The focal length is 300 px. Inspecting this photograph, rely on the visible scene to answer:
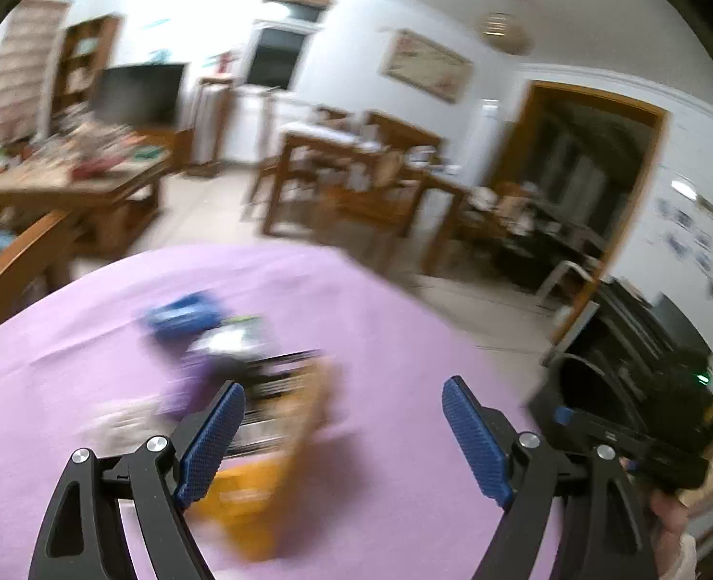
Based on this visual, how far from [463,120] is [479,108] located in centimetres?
30.0

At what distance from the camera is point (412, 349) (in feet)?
1.136

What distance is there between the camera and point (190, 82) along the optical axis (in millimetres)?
2318

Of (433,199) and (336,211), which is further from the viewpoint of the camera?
(433,199)

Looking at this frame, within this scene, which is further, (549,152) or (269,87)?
(549,152)

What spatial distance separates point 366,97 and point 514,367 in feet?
10.810

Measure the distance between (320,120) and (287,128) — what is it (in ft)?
4.943

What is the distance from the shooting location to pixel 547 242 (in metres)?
2.994

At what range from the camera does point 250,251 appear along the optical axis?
40.5 cm

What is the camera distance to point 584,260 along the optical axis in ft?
10.595

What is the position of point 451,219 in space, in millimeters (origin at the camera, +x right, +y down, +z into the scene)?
(735, -553, 2178)

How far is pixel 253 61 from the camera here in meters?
2.628

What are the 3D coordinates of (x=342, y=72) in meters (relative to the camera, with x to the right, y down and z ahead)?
(-0.139, -2.617, 2.870)

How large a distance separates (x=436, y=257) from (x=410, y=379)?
86.38 inches

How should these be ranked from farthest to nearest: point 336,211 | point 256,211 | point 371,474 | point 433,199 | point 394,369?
point 433,199 > point 256,211 > point 336,211 > point 394,369 > point 371,474

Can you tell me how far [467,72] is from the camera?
9.695 feet

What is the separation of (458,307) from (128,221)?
244.7cm

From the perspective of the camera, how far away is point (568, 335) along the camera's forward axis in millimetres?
1824

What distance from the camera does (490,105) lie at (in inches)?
115.83

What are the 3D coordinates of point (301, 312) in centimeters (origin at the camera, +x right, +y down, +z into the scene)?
(-6.4, 2.6, 33.9)

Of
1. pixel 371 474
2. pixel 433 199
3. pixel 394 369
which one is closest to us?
pixel 371 474

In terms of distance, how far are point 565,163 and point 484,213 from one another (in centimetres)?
254.5
